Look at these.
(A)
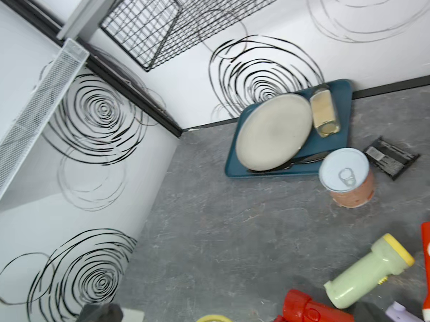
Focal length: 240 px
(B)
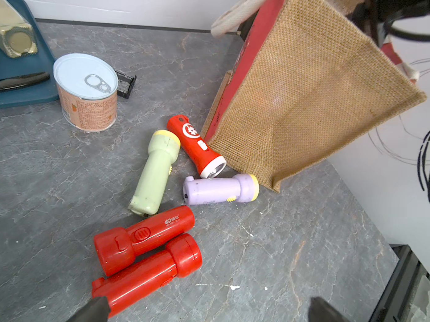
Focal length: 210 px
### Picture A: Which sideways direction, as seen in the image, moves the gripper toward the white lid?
Right.

